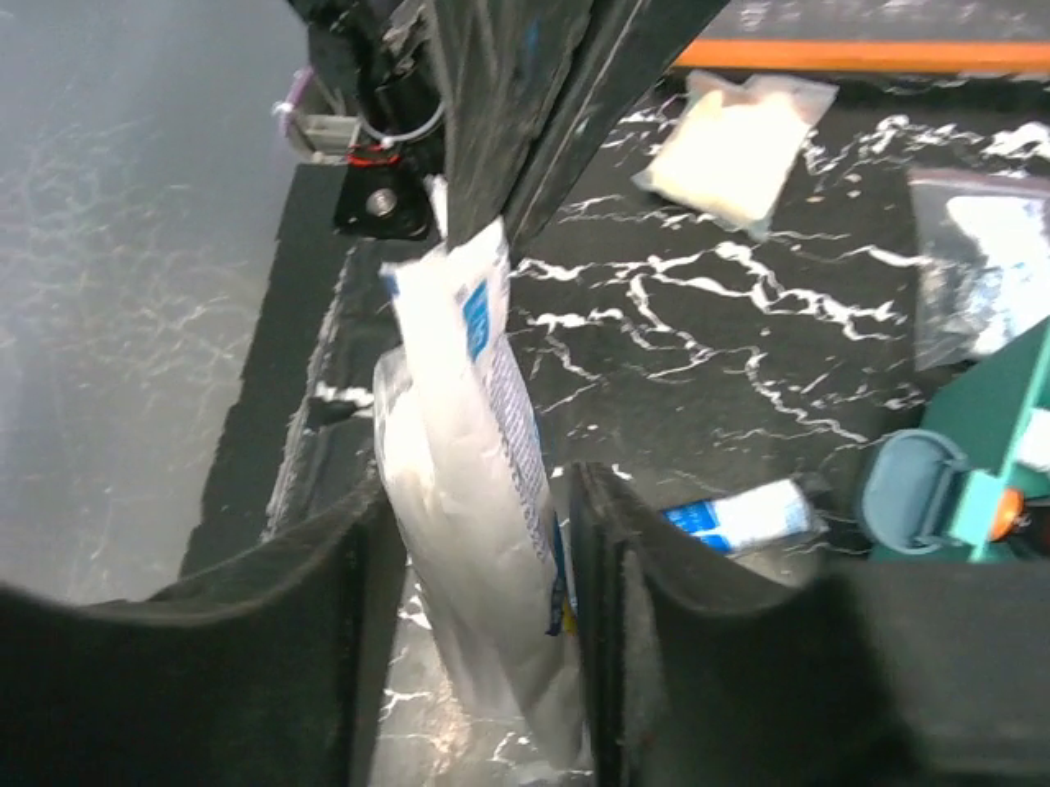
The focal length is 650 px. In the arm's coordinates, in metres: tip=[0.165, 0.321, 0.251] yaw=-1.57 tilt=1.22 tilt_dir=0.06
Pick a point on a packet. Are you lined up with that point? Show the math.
Packet: pixel (468, 443)
Going straight down, the gripper lands at: (491, 472)
Gap right in the image ≈ 0.005 m, after correcting for the viewing angle (in raw pixels, the point is left of the landing spot)
Gap up in the image ≈ -0.007 m, after correcting for the viewing angle (in raw pixels, the point is above the landing spot)
Image right, in the arm's axes = (cos(yaw), sin(yaw)) = (cos(-1.57), sin(-1.57)) = (0.001, -1.000)
Image up, in the arm's axes = (-sin(yaw), cos(yaw)) = (1.000, 0.001)
Move = gap right × image right + gap up × image up = 0.005 × (0.001, -1.000) + (-0.007) × (1.000, 0.001) = (-0.007, -0.005) m
Target = tip + move = (0.165, 0.321) + (-0.007, -0.005) = (0.158, 0.316) m
Length of the move = √((-0.007)² + (-0.005)²) = 0.009 m
Lined up (within 0.02 m)? 0.009 < 0.02, so yes
